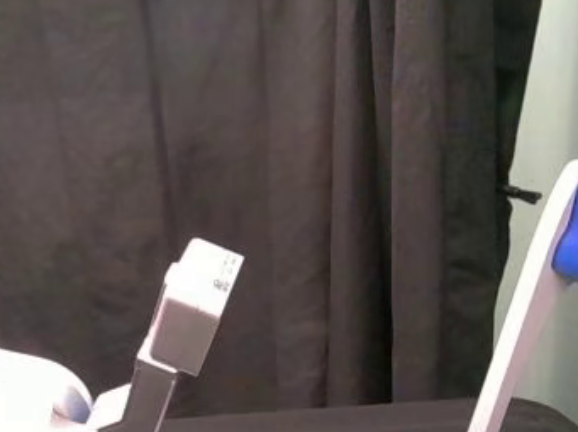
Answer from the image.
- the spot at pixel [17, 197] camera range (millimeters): 1173
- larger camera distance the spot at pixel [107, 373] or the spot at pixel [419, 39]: spot at pixel [107, 373]
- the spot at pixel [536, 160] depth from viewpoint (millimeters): 1293
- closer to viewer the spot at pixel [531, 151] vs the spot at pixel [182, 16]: spot at pixel [182, 16]
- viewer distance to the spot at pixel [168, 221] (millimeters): 1177
